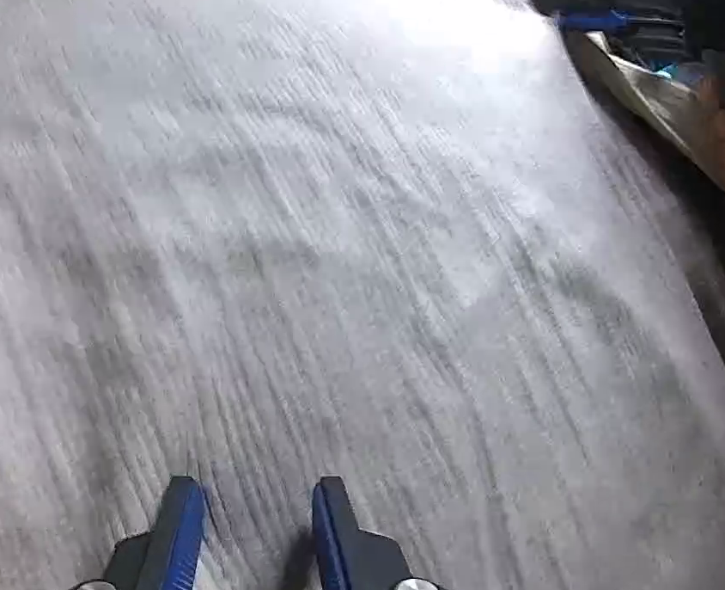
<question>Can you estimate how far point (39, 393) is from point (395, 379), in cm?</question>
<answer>Approximately 9.5 centimeters.</answer>
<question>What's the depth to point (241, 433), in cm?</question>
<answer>Approximately 12.1 centimeters.</answer>
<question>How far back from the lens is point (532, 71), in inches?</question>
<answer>Approximately 11.6 inches.</answer>
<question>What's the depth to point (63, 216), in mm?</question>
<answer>Approximately 123 millimeters.</answer>
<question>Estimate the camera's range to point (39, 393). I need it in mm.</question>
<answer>Approximately 102 millimeters.</answer>
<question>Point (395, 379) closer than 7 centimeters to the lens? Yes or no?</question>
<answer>No.</answer>
